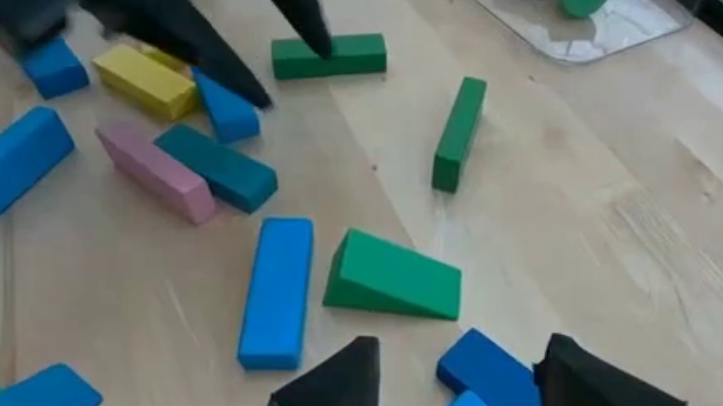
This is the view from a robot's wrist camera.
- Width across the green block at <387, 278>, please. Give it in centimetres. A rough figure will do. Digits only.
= 3
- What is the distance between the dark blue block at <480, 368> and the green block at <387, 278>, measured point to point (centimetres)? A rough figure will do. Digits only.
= 6
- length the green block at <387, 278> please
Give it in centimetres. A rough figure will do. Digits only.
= 6
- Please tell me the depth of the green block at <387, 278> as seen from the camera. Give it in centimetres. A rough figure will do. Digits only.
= 25
